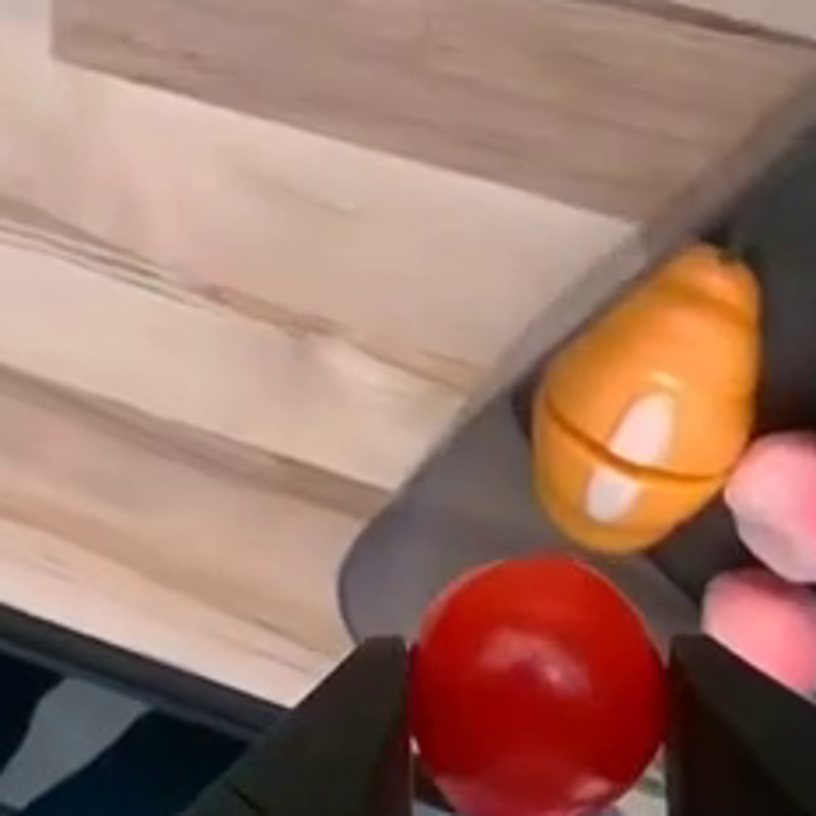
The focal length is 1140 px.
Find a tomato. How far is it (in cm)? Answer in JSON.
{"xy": [541, 684], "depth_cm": 9.6}
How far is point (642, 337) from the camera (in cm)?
22.1
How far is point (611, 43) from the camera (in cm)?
22.2
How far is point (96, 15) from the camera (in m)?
0.249
